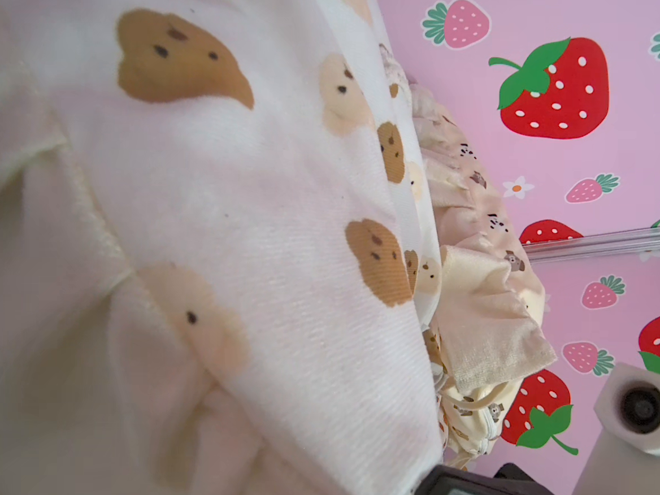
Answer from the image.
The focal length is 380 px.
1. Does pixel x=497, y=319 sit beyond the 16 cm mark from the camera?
Yep.
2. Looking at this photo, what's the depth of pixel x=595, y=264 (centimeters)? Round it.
82 cm.
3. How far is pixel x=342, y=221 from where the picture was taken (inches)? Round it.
4 in.
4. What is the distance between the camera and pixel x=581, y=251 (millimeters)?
834 mm.
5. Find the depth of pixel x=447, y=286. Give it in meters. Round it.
0.37 m.
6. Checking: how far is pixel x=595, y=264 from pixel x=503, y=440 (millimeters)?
437 mm.
